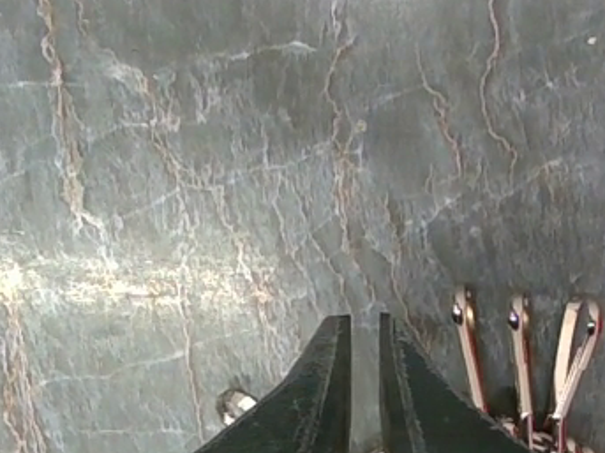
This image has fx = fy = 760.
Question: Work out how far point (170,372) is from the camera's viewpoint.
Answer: Point (170,372) sits about 17.3 cm away.

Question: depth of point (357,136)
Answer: Roughly 15.9 cm.

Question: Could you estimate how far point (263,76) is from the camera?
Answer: Somewhere near 15.9 cm.

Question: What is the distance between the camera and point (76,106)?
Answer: Maybe 16.5 cm.

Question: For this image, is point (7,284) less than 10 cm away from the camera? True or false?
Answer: False

